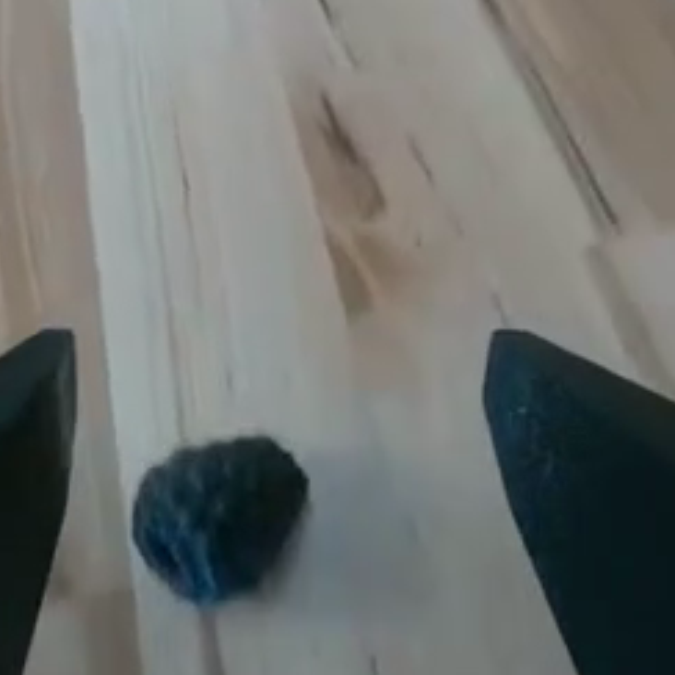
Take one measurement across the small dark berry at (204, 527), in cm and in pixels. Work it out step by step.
Actual size: about 2.7 cm
Opposite edges: (159, 579), (280, 443)
Apparent size = sqrt((280 - 159)^2 + (579 - 443)^2) = 182 px
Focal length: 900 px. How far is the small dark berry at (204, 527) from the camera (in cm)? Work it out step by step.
Distance = focal length * actual size / apparent size = 900 * 2.7 / 182 = 13.4 cm
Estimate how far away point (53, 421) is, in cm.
9.2
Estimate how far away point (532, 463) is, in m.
0.09
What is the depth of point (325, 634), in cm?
13.5
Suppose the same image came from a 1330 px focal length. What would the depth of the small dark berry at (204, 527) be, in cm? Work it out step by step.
Distance = focal length * actual size / apparent size = 1330 * 2.7 / 182 = 19.7 cm
